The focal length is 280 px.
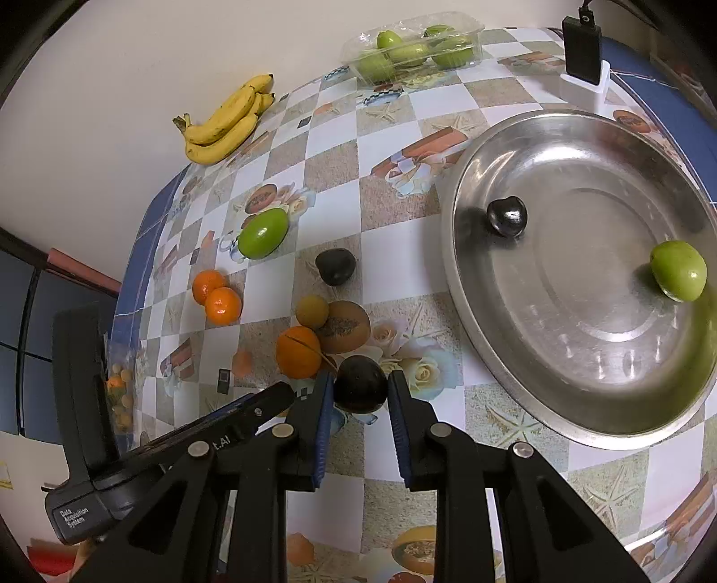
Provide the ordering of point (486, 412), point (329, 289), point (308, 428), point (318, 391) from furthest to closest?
point (329, 289)
point (486, 412)
point (318, 391)
point (308, 428)

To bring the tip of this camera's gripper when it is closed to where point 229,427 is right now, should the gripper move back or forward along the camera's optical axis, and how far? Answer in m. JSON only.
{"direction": "back", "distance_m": 0.030}

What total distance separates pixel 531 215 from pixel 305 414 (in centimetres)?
18.2

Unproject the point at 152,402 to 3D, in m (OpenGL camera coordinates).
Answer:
(-0.302, -0.138, -0.305)

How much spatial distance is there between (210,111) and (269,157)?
10.90 inches

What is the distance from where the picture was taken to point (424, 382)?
160 millimetres

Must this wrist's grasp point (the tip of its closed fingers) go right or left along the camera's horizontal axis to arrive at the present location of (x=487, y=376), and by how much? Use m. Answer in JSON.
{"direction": "right", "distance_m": 0.075}

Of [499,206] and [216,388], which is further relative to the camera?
[216,388]

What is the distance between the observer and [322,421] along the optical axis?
84 mm

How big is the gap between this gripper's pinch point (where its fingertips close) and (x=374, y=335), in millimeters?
59

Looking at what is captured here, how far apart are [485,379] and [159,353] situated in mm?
402

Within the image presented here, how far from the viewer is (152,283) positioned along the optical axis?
0.399m

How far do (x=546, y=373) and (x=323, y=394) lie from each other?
0.120 metres

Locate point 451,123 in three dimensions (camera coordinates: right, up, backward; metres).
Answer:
(0.088, 0.171, -0.202)

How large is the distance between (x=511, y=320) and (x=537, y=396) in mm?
53

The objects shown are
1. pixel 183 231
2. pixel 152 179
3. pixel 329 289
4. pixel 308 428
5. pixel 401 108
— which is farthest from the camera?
pixel 152 179

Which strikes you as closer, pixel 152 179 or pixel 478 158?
pixel 478 158

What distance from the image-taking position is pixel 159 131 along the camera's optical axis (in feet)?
1.312

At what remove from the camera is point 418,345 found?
0.553ft

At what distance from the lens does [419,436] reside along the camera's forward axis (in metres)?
0.076

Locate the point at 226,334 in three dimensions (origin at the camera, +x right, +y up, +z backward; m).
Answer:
(-0.131, -0.026, -0.255)

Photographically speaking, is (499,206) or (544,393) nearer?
(544,393)

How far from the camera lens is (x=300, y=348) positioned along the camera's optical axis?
17.4cm

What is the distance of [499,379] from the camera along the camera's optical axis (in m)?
0.114

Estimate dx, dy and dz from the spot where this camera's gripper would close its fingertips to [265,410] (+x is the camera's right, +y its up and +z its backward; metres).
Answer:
(-0.056, -0.024, -0.020)

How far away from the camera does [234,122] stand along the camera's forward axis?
352 millimetres

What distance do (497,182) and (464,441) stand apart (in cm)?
17.2
